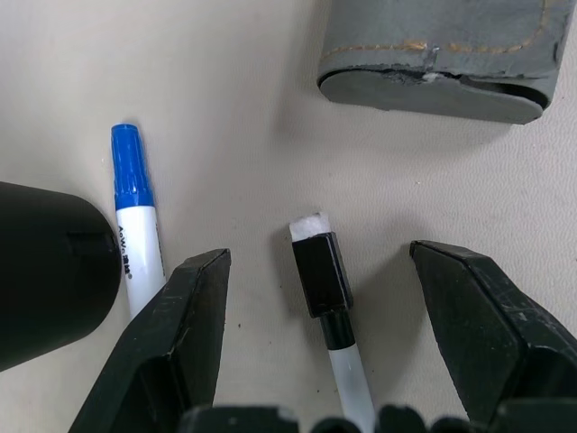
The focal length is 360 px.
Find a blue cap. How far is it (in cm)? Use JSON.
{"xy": [132, 191], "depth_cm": 12.2}
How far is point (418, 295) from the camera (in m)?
0.105
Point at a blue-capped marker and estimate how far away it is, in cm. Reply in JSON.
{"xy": [145, 275], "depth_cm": 12.0}
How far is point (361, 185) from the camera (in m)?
0.110
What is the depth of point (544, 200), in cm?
9.6
